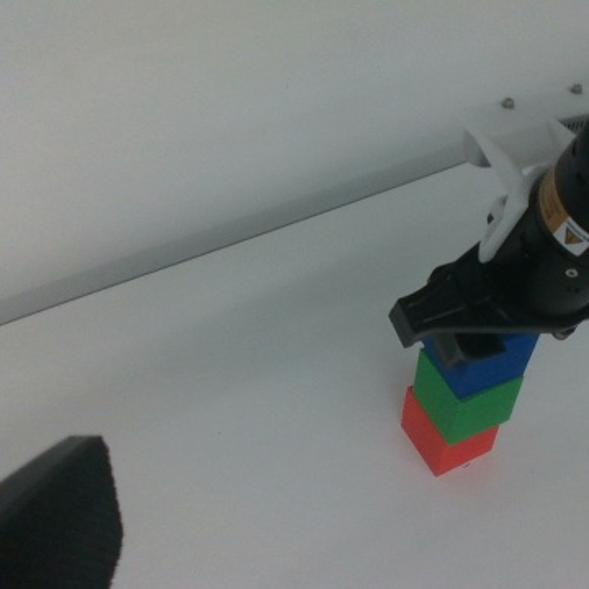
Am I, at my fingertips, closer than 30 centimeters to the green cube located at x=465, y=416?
no
